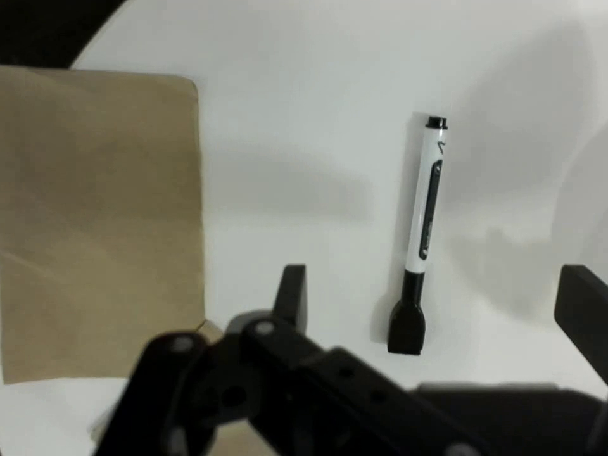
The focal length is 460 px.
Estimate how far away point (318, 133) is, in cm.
21.7
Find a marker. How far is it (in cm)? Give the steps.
Position in the image: (422, 235)
Endpoints: (403, 354), (433, 116)
Size in pixels = √((433 - 403)² + (354 - 116)²) = 240 px
Actual size ≈ 12.0 cm
Depth = focal length × actual size / size in pixels = 460 × 12.0 / 240 = 23.0 cm
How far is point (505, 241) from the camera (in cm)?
23.0
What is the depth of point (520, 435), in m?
0.08
